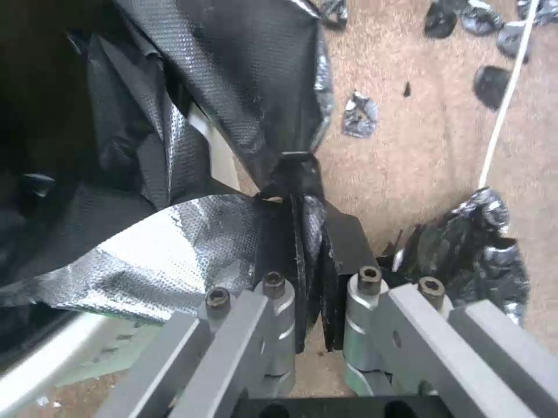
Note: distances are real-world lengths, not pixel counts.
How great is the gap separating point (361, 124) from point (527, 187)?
0.775ft

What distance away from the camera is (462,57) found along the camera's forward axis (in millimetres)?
458

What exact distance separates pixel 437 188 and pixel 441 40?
207mm

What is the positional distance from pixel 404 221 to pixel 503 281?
0.411ft

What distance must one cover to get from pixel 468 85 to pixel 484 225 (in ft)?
0.652

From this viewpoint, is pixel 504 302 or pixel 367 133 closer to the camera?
pixel 504 302

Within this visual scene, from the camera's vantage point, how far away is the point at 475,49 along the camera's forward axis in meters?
0.460

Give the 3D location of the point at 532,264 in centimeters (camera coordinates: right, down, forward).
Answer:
(32.7, 5.5, 35.6)

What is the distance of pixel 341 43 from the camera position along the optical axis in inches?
19.12

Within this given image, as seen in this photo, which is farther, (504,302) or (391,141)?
(391,141)

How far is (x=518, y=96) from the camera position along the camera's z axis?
1.392ft

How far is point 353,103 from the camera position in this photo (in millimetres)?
452

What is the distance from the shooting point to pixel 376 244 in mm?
396

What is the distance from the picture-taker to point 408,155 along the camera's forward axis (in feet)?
1.389

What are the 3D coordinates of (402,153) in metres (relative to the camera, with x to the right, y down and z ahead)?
(0.187, -0.062, 0.425)

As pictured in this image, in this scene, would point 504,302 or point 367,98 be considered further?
point 367,98

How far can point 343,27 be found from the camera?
49.3cm

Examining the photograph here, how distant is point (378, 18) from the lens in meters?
0.492

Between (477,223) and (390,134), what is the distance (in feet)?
0.503

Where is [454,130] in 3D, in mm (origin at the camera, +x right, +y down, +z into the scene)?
(270, -89, 428)

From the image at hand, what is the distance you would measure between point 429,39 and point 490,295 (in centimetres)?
33.4
